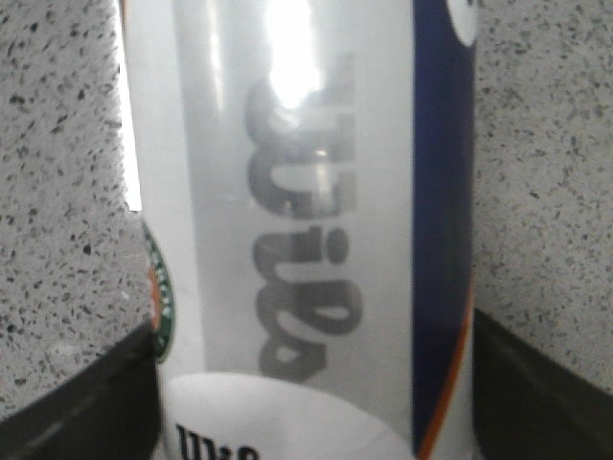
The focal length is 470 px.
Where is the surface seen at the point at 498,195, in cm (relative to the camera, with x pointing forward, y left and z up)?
(14.3, -5.7, 0.7)

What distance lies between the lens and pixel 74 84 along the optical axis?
0.402ft

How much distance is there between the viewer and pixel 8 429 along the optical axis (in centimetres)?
7.0

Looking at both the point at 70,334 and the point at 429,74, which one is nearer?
the point at 429,74

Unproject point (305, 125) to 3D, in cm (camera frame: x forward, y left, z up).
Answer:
(7.3, 0.1, 1.5)

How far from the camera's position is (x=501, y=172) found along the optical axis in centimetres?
14.2

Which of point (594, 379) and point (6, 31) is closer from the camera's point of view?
point (6, 31)

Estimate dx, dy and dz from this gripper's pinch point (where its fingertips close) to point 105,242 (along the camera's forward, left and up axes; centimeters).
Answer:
(1.4, 5.7, 2.5)

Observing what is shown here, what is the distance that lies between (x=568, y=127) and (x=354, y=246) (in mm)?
101

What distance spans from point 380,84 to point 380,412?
0.05m

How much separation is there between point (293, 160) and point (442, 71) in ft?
0.09

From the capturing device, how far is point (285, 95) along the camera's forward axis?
0.238 feet

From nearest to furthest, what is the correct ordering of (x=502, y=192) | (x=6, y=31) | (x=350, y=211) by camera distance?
(x=350, y=211), (x=6, y=31), (x=502, y=192)

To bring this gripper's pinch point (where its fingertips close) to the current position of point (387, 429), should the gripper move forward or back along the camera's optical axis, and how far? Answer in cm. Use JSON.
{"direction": "back", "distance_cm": 3.9}

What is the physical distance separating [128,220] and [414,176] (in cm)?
8.7

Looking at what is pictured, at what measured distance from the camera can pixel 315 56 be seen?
71 millimetres

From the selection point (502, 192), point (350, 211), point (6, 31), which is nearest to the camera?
point (350, 211)

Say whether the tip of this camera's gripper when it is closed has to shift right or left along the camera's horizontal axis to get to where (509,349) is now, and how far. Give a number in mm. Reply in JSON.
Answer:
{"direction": "right", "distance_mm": 38}

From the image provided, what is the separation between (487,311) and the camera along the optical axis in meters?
0.15

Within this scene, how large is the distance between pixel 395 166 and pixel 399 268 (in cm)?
1.7

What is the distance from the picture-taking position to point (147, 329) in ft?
0.35

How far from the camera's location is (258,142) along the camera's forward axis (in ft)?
0.24

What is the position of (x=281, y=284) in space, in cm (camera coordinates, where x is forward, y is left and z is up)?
(7.6, 0.5, -1.0)

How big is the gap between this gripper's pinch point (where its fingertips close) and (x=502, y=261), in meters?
0.07

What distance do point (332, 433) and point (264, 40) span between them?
0.06m

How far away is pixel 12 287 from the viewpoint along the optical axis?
131 millimetres

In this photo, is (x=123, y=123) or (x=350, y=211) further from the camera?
(x=123, y=123)
